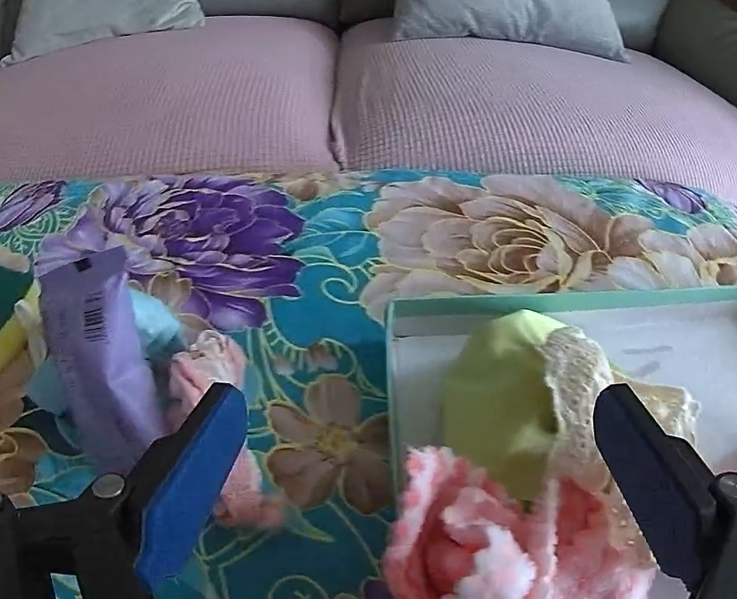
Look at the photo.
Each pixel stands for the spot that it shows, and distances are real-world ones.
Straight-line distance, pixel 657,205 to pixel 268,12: 74.1 centimeters.
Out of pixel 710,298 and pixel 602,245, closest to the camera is pixel 710,298.
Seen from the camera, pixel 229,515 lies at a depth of 16.5 centimeters.
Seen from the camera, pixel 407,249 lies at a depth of 30.5 centimeters.
